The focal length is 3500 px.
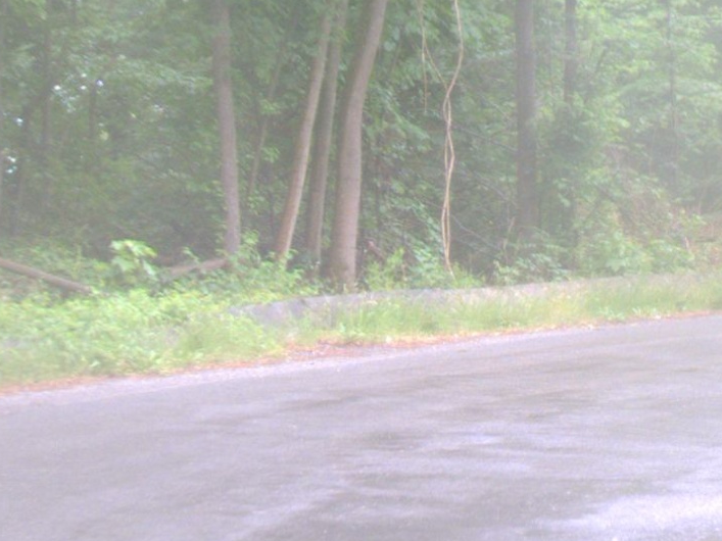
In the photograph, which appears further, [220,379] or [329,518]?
[220,379]

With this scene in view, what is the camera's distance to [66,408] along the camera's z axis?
20.8 metres

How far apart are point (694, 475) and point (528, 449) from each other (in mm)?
1327

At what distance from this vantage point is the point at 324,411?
846 inches

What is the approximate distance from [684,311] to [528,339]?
4.50 meters

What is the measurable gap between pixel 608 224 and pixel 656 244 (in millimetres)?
5284

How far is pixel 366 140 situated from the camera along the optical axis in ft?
138

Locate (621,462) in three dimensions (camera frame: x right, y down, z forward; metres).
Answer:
(1.39, 1.02, 18.77)

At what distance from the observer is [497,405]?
73.1 feet

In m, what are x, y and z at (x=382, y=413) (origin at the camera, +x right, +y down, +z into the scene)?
(0.13, 0.87, 21.30)

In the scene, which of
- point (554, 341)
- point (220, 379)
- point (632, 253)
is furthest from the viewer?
point (632, 253)

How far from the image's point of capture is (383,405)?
2192cm

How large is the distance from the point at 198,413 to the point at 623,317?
1217cm

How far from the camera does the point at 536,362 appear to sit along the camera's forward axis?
87.2 ft

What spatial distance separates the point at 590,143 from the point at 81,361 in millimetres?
19574

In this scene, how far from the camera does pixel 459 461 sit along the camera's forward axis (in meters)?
18.5

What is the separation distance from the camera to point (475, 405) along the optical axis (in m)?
22.3

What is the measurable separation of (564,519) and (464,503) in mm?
911

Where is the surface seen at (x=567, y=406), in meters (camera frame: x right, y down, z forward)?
(1.32, 0.86, 22.36)

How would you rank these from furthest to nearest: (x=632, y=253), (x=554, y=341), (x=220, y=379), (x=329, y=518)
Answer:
(x=632, y=253)
(x=554, y=341)
(x=220, y=379)
(x=329, y=518)

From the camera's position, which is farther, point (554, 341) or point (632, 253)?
point (632, 253)

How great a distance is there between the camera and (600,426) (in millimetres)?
20709
